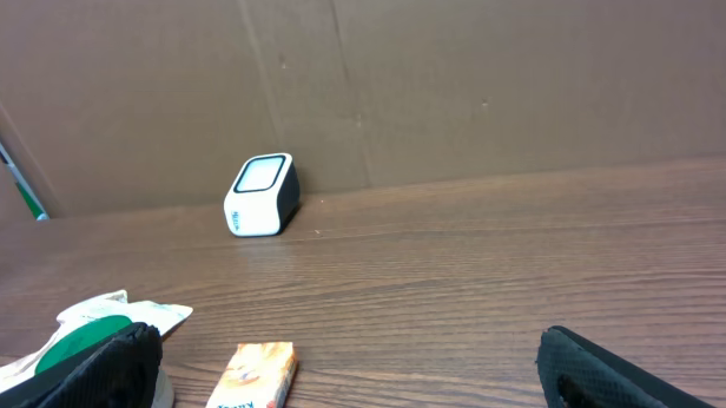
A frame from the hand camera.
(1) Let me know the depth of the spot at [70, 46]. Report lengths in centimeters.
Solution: Close to 68.1 centimeters.
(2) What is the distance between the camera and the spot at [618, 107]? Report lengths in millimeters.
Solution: 532 millimeters.
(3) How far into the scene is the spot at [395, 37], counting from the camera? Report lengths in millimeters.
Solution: Close to 551 millimeters.
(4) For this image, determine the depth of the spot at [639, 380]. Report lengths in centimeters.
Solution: Somewhere near 6.7 centimeters.
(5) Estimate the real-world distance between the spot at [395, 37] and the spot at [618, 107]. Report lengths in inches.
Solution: I get 12.9 inches.
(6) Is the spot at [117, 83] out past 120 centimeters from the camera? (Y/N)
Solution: N
